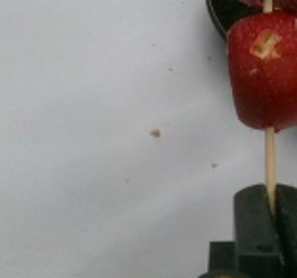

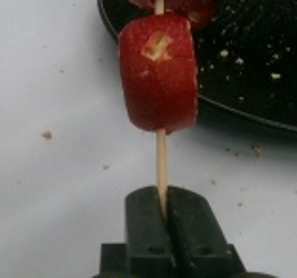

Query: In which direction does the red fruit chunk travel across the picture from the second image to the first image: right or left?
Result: Right
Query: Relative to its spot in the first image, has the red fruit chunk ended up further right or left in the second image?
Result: Left
